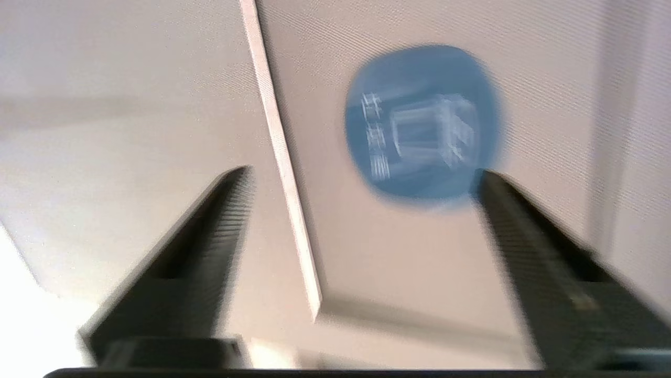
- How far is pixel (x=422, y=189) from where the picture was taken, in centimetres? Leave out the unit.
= 20.2
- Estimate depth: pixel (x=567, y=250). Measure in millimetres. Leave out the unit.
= 78
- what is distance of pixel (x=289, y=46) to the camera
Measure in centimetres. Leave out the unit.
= 20.3
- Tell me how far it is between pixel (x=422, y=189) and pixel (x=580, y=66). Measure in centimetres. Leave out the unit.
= 9.5
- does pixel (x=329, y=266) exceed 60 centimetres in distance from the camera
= nope
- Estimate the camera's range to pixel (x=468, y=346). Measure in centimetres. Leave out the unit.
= 23.9
